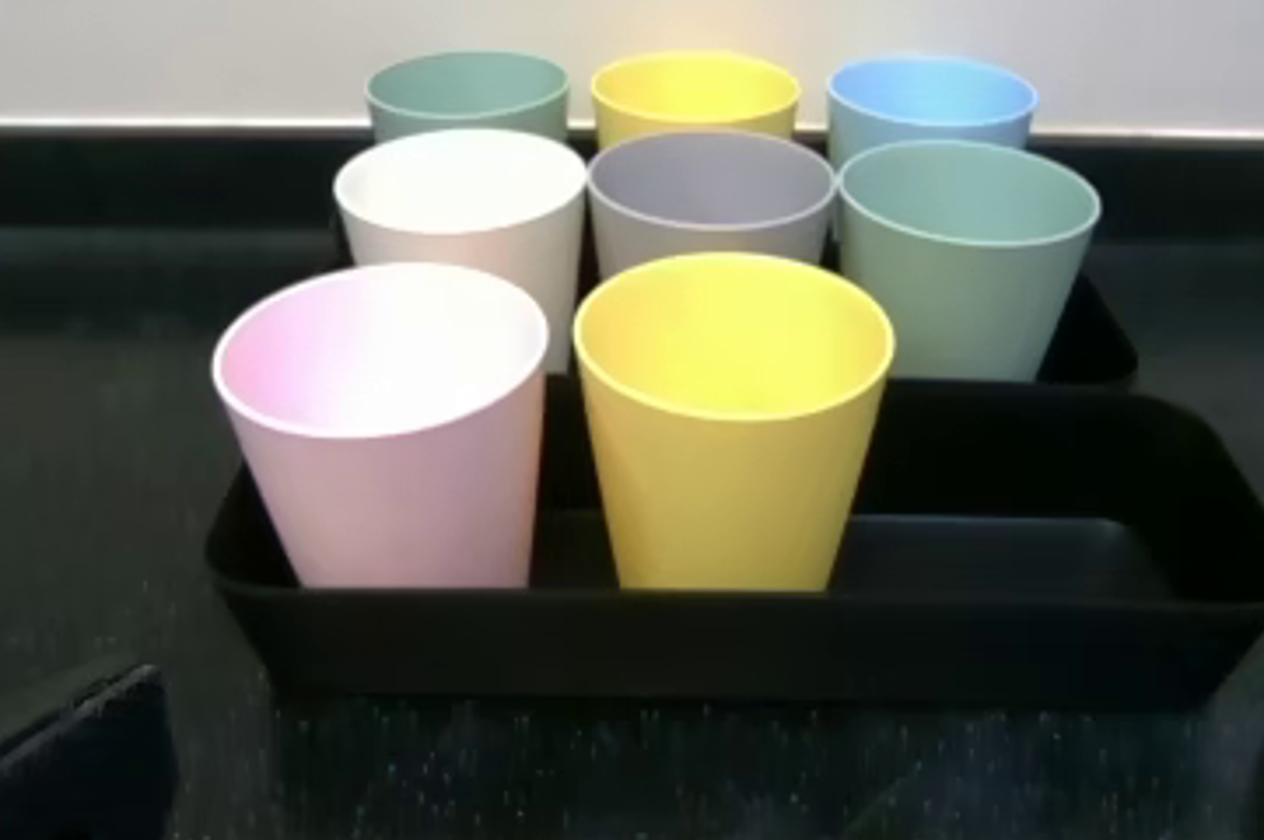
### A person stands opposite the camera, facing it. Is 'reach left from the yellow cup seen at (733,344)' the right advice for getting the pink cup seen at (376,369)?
no

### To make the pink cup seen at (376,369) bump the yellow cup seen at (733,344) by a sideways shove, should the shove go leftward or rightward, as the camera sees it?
rightward

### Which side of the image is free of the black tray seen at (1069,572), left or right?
left

